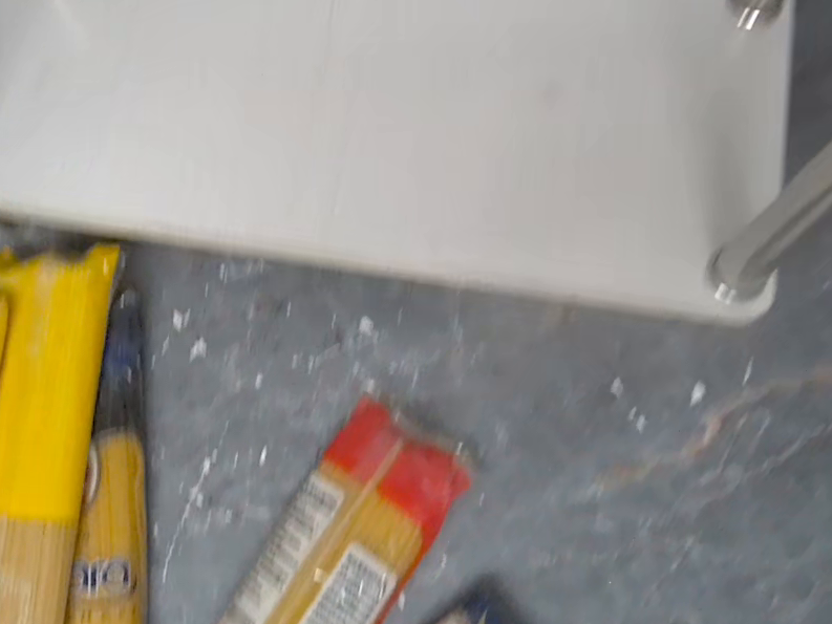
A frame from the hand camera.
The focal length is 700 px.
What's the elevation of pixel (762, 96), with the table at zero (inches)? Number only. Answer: 2.6
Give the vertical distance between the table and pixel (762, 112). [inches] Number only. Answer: 2.6
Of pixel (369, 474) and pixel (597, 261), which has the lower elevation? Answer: pixel (369, 474)
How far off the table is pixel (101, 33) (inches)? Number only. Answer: 2.6
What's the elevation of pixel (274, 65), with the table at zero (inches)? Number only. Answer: 2.6
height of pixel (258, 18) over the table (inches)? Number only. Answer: 2.6
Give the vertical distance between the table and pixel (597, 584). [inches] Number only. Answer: 0.0
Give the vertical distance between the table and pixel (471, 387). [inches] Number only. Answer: 0.0
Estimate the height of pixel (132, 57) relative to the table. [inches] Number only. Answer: 2.6
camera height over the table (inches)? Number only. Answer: 17.2
